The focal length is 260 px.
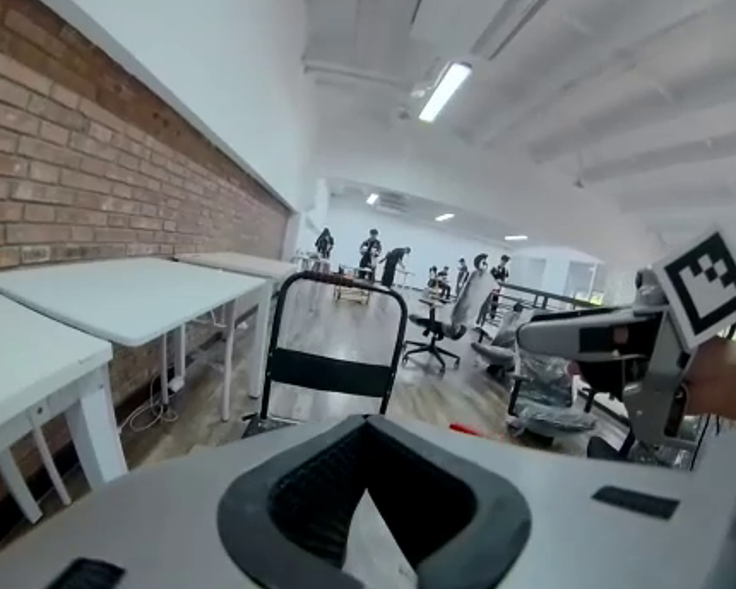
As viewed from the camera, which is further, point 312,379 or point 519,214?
point 519,214

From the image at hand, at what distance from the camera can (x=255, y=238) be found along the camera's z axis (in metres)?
2.521

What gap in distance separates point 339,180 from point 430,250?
88.71 inches

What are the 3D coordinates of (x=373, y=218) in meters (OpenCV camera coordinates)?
(0.122, -1.486, 4.913)

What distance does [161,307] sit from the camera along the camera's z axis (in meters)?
0.466

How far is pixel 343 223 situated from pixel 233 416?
14.054 ft

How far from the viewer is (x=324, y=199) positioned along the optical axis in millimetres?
4866

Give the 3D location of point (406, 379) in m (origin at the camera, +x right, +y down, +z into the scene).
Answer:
(0.330, 0.722, 2.132)

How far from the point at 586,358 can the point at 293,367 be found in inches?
36.79

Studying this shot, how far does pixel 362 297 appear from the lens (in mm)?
4845

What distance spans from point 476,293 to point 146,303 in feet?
7.974

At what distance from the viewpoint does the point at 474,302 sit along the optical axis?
238.7 cm

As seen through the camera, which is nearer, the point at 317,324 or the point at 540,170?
the point at 317,324

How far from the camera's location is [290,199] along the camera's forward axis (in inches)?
119.39

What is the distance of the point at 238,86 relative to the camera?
1109 mm

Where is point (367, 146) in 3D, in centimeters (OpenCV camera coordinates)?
(-0.1, -230.7, 369.6)

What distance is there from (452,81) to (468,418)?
9.669ft

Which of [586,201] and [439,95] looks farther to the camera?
[586,201]

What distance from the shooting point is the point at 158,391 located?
3.745 feet

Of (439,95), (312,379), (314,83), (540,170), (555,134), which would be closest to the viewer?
(312,379)

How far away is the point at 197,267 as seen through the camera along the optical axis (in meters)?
0.998

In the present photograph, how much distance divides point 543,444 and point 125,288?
2.274m

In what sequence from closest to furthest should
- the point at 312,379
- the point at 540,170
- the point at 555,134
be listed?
the point at 312,379
the point at 555,134
the point at 540,170
